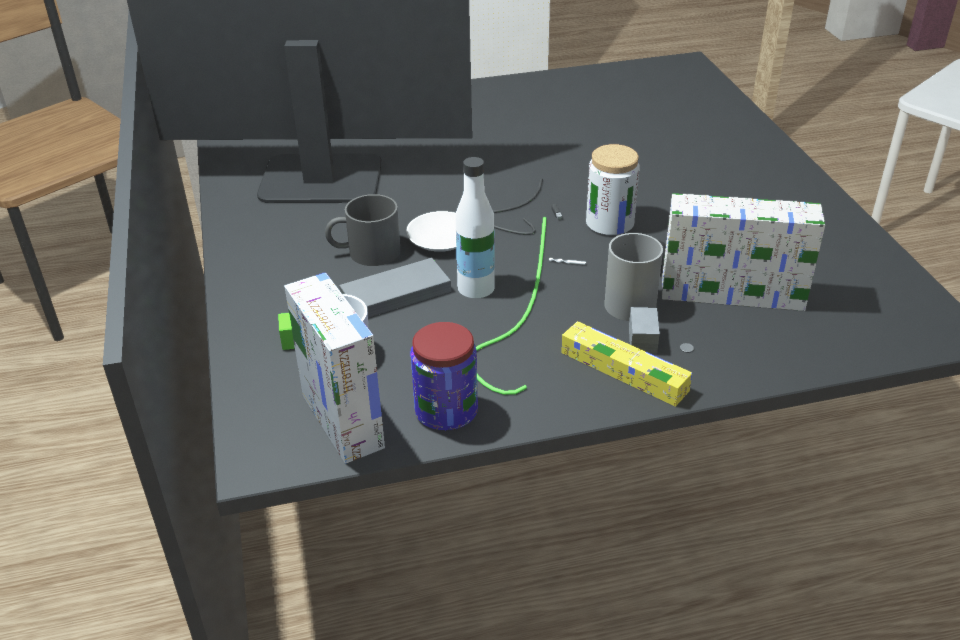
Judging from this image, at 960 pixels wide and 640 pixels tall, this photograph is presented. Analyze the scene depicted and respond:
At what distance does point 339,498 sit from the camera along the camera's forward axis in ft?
7.613

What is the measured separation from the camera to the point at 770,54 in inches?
131.52

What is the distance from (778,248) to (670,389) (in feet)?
0.977

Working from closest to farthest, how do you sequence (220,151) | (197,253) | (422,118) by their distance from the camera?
(422,118)
(220,151)
(197,253)

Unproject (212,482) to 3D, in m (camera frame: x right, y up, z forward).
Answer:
(-0.488, -0.296, 1.836)

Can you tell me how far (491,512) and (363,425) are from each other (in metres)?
1.030

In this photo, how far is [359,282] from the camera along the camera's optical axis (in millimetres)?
1613

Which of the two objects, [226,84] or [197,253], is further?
[197,253]

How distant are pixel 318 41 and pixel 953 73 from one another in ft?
6.905

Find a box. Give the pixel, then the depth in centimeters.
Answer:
(336, 366), 123.2 centimeters

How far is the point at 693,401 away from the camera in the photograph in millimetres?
1419

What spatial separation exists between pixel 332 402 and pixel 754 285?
69.2cm

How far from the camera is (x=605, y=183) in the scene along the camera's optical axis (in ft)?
5.526

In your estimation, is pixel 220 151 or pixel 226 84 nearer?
pixel 226 84

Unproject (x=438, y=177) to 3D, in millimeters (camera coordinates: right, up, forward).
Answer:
(-79, 271, 1916)

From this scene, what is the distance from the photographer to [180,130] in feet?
6.072

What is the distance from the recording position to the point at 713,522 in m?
2.249

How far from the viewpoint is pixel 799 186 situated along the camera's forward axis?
1871 mm
